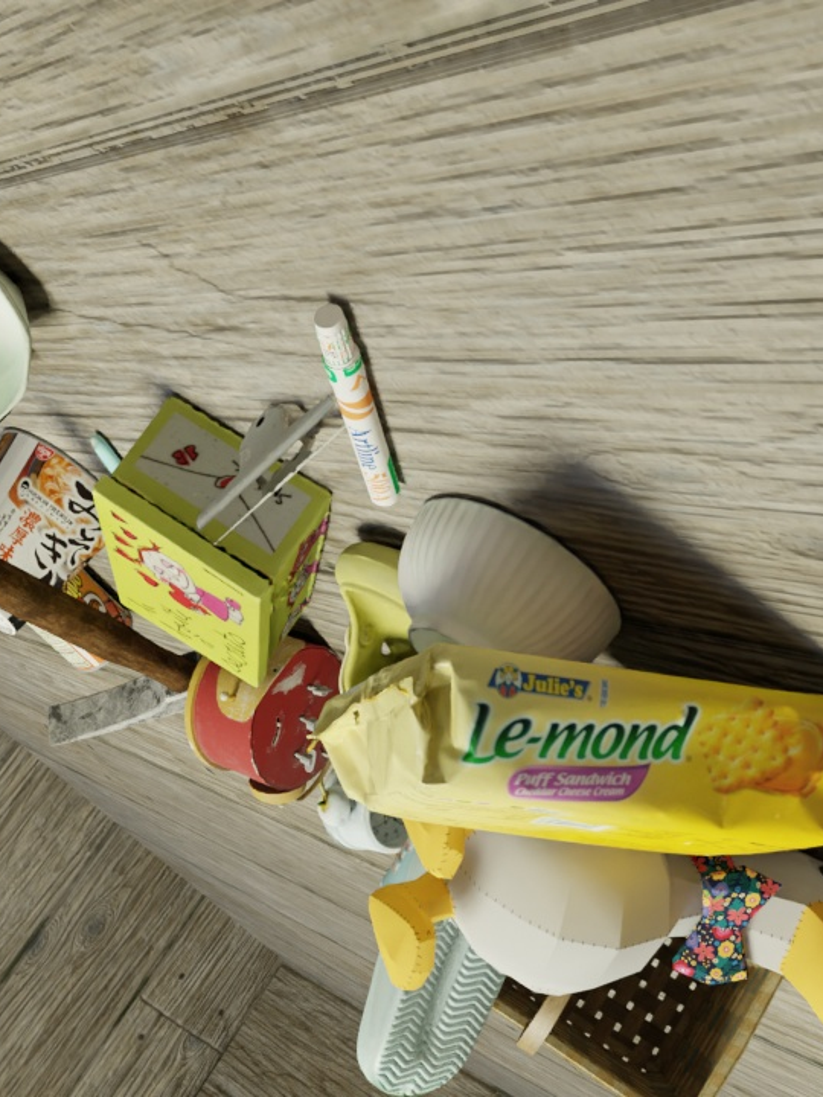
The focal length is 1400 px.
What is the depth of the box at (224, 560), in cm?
89.0
